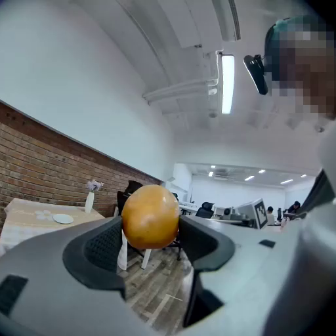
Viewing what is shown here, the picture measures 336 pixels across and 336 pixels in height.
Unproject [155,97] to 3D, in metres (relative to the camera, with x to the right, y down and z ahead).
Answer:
(-0.225, -1.477, 1.800)

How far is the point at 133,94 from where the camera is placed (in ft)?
4.61

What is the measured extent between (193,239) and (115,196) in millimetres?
1689

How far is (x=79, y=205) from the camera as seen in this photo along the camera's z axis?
34.91 inches

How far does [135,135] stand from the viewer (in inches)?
63.33

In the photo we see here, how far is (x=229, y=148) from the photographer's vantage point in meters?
2.63

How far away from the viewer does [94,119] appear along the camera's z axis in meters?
0.88

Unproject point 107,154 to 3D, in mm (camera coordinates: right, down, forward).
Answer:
(-772, -184, 1112)

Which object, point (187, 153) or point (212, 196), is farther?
point (212, 196)

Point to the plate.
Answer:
[62,218]

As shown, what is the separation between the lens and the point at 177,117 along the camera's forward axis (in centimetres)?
262.2

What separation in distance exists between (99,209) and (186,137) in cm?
308.6

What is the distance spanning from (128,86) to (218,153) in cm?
268.6

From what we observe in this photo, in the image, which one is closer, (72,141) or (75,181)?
(72,141)

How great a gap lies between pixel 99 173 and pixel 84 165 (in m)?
0.24

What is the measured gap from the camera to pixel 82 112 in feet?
2.41

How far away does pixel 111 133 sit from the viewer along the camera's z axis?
44.75 inches

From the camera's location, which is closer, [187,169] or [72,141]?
[72,141]
